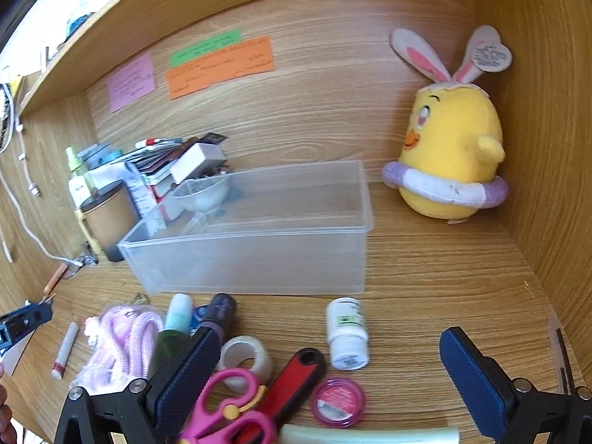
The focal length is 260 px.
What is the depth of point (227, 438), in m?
0.121
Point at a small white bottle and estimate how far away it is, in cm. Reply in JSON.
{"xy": [347, 336], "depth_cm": 17.0}
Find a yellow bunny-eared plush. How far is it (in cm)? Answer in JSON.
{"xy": [453, 155], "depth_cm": 23.1}
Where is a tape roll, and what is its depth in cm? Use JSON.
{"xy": [247, 357], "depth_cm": 18.4}
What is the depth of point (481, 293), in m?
0.215
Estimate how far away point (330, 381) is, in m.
0.158
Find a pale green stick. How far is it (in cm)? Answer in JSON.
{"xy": [368, 439], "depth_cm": 12.2}
